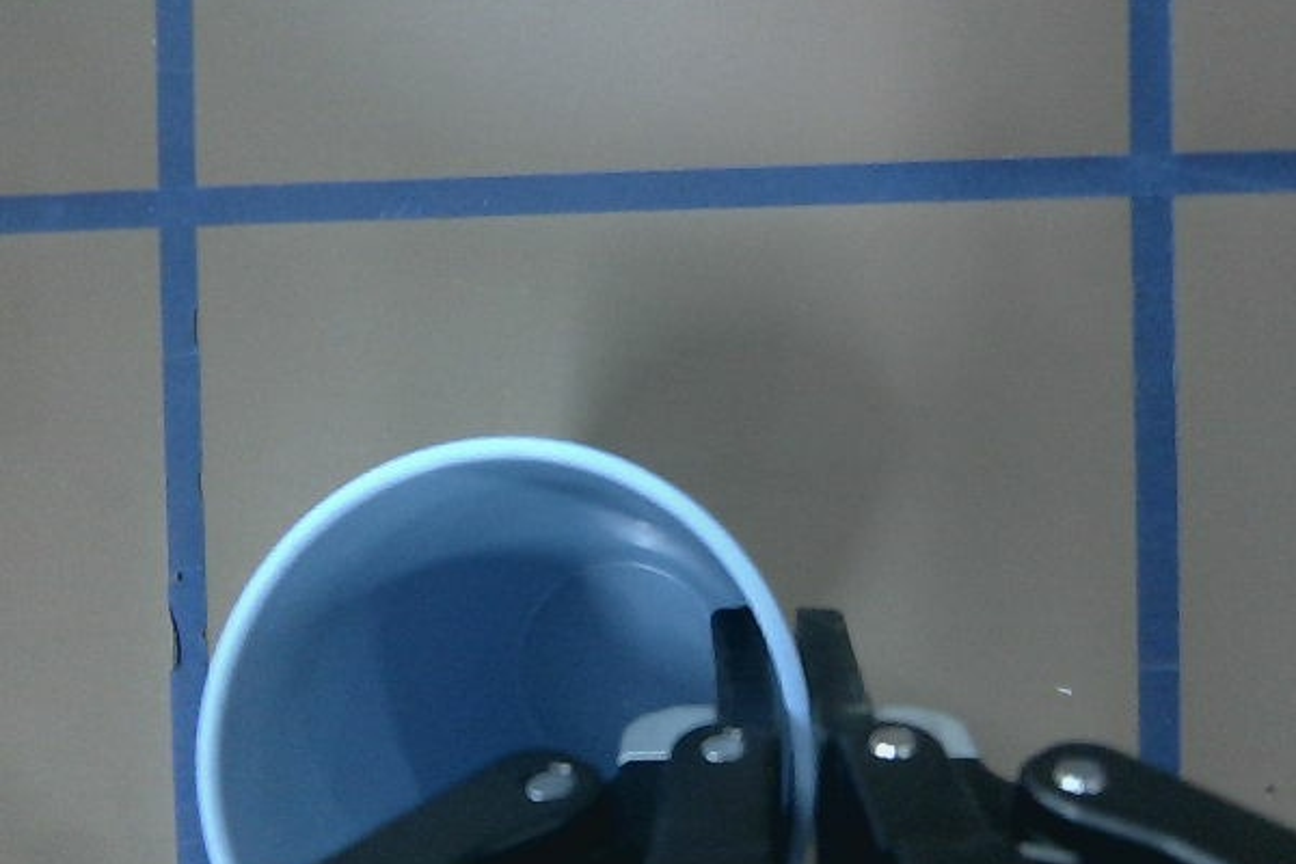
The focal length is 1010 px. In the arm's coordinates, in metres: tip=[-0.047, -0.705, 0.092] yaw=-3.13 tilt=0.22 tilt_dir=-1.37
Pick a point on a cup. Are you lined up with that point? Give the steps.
Cup: at (491, 599)
Where the gripper would land: (781, 680)
Error right in the image ≈ -0.059 m
Error up in the image ≈ 0.007 m
Image right, in the arm's axes = (cos(yaw), sin(yaw)) = (cos(-3.13), sin(-3.13)) = (-1.000, -0.012)
Image up, in the arm's axes = (-sin(yaw), cos(yaw)) = (0.012, -1.000)
Move = error right × image right + error up × image up = -0.059 × (-1.000, -0.012) + 0.007 × (0.012, -1.000) = (0.059, -0.006) m
Target = tip + move = (-0.047, -0.705) + (0.059, -0.006) = (0.012, -0.711) m
Length of the move = √(0.059² + (-0.006)²) = 0.059 m
Lined up (within 0.02 m)? 0.059 ≥ 0.02, so no
